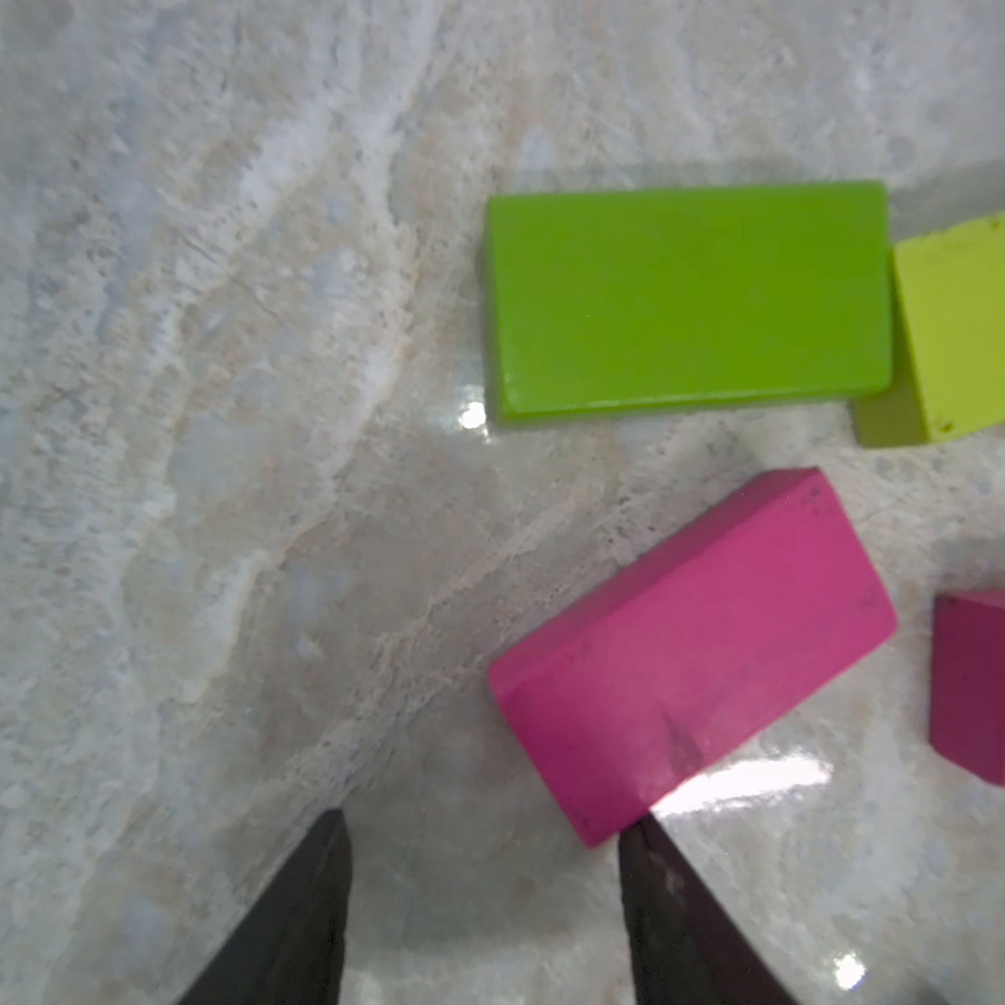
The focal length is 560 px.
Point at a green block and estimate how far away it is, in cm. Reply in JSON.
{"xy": [693, 298], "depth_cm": 8.2}
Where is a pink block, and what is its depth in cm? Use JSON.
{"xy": [726, 626], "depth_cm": 8.5}
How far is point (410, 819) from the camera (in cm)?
9.9
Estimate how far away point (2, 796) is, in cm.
9.3
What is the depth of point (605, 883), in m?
0.103
